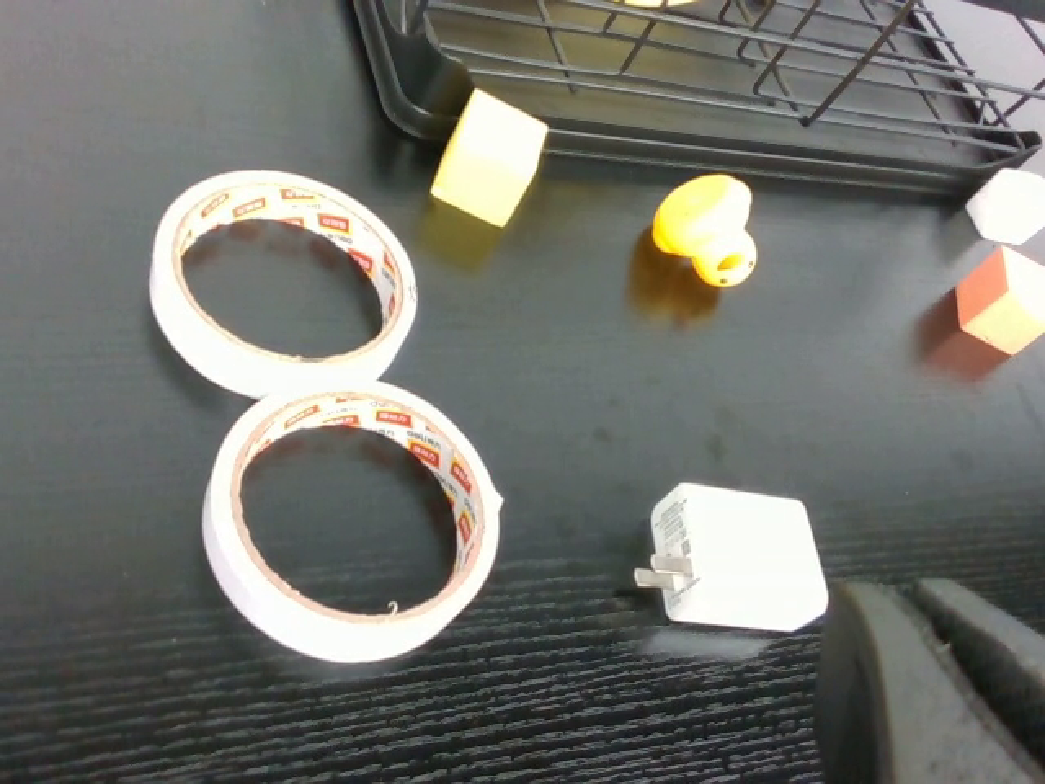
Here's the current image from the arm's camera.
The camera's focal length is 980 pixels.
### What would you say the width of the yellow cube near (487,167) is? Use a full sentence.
Measured across, the yellow cube near (487,167) comes to 3.9 cm.

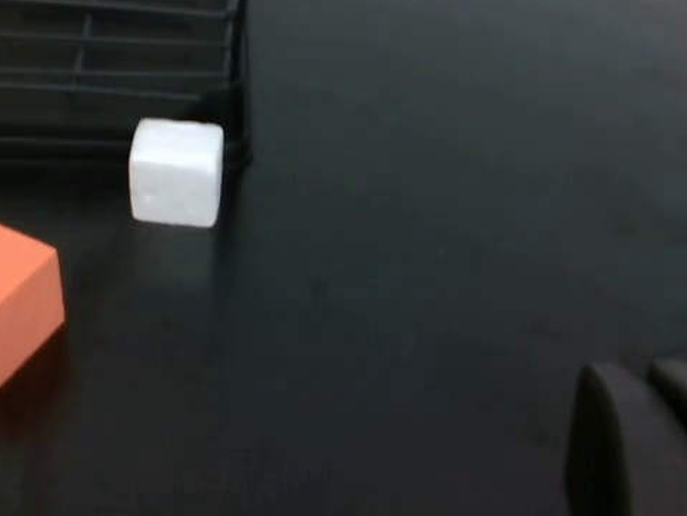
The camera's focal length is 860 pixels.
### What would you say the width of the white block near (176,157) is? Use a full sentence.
Measured across, the white block near (176,157) comes to 3.6 cm.

